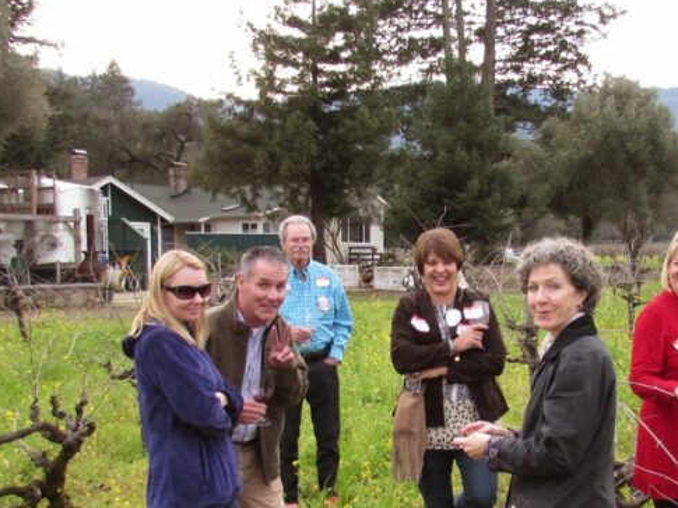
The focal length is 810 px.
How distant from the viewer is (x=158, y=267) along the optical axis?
326 centimetres

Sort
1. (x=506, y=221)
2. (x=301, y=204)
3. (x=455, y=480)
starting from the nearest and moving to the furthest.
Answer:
(x=455, y=480), (x=506, y=221), (x=301, y=204)

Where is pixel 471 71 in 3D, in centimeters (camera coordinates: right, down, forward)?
(399, -537, 2454)

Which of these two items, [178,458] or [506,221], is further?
[506,221]

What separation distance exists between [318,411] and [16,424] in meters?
4.18

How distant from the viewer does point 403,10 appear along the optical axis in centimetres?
3068

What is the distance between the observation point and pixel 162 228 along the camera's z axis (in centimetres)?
4293

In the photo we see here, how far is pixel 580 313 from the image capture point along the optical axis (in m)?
2.60

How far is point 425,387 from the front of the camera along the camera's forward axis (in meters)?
3.93

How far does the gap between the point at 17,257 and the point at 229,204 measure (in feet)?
58.8

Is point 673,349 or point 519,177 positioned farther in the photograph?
point 519,177

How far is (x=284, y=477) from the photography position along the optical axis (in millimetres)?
5362

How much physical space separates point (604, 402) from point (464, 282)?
1.83m

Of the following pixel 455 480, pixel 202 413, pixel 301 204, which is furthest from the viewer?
pixel 301 204

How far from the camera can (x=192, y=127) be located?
53291mm

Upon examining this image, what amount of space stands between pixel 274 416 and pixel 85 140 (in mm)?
48185

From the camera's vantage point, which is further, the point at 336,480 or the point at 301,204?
the point at 301,204

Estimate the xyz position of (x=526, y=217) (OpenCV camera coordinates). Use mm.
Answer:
(6236, -1223, 26747)

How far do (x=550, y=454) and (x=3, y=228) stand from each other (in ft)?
101

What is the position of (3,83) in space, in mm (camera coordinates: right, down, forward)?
(-9386, -4742, 25256)

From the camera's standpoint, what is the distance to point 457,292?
4037 millimetres

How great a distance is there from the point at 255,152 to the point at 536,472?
25182mm

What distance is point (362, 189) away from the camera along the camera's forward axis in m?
27.9
